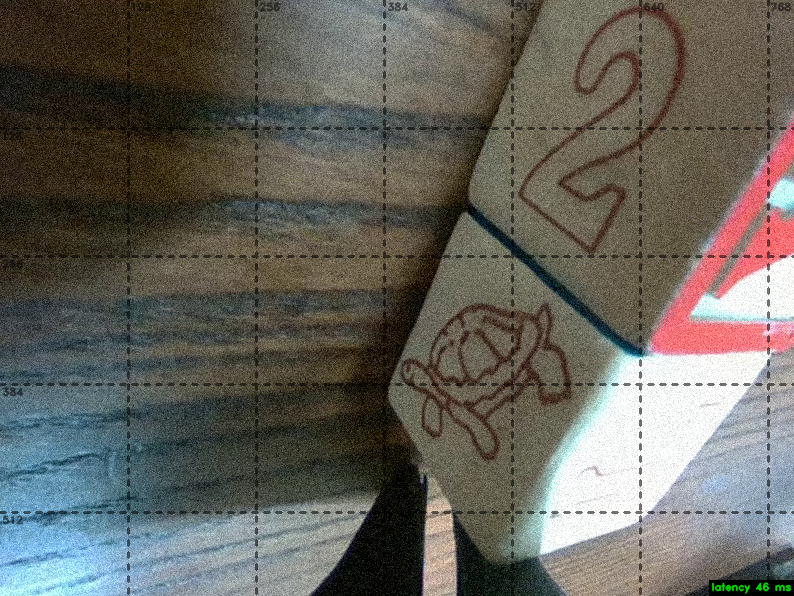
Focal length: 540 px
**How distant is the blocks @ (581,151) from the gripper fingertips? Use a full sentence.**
The distance from the fingertips to the blocks @ (581,151) is 6.6 centimeters.

